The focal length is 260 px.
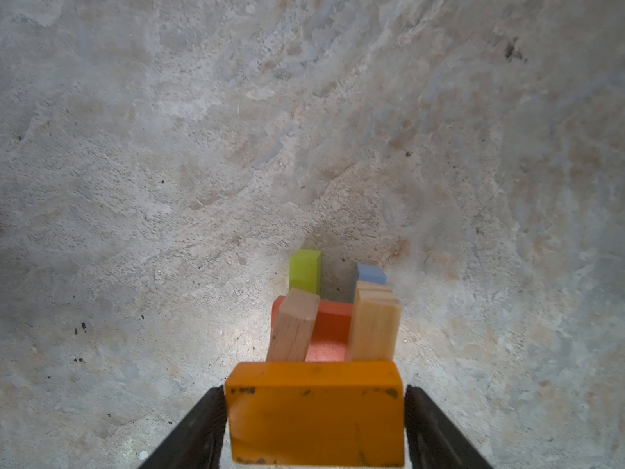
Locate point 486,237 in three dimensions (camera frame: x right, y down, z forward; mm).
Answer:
(103, 2, 154)

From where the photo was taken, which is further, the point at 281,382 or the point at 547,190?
the point at 547,190

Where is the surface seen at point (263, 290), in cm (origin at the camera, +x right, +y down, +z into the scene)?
(-3.3, 3.6, 17.4)

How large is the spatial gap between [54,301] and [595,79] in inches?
14.49

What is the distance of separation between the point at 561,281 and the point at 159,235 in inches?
9.94

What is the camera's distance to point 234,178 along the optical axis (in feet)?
0.57

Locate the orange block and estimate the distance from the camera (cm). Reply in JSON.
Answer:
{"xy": [315, 409], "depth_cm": 8.1}

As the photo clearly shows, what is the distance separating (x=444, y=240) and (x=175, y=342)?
192mm

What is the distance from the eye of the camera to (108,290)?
0.19m

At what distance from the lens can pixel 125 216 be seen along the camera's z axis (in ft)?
0.60

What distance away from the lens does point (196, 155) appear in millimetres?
175

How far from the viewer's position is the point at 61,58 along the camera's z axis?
0.18 m

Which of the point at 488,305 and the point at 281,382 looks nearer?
the point at 281,382

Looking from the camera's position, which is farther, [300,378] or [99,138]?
[99,138]

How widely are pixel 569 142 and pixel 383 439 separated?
173 mm

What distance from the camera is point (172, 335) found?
0.18 m

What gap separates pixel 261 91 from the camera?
167 mm

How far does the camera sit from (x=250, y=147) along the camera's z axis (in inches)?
6.69

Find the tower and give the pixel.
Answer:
[330,324]
